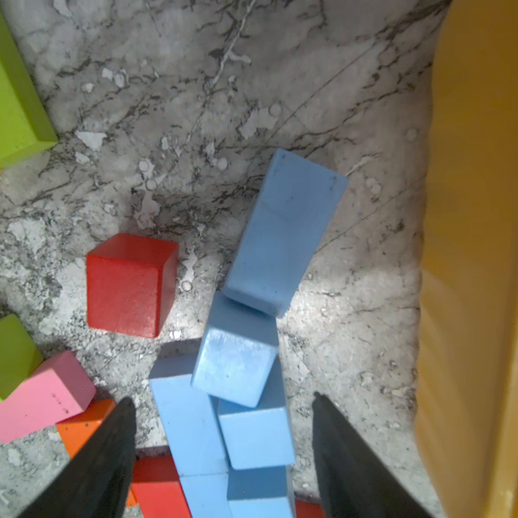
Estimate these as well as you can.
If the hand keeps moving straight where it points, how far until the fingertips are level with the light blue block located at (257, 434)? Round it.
It's 2 centimeters.
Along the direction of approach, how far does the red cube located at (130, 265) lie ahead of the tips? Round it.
3 centimeters ahead.
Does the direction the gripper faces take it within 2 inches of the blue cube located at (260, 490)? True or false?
False.
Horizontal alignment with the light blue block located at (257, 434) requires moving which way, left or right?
right
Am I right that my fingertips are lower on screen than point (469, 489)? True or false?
False.
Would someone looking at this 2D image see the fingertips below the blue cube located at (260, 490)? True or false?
False.
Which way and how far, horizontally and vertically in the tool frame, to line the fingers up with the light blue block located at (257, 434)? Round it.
You'd move 1 centimeter right and 4 centimeters down.
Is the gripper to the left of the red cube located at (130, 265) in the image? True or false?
False.
